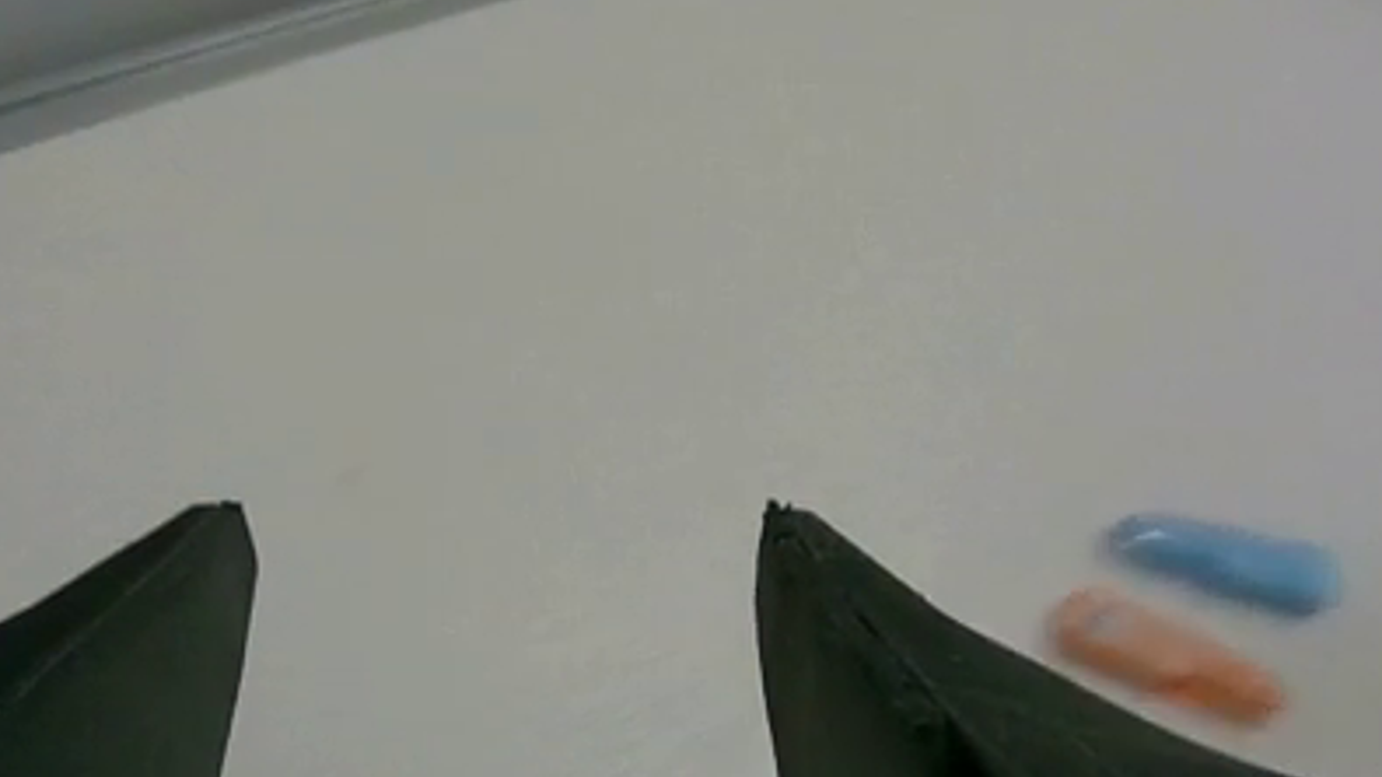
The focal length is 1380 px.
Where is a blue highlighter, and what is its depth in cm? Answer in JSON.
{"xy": [1264, 572], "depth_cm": 54.4}
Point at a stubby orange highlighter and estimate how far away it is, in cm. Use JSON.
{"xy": [1124, 642], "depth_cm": 52.0}
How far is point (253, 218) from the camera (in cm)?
59.8
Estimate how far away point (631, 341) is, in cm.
58.6
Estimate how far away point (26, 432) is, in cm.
52.5
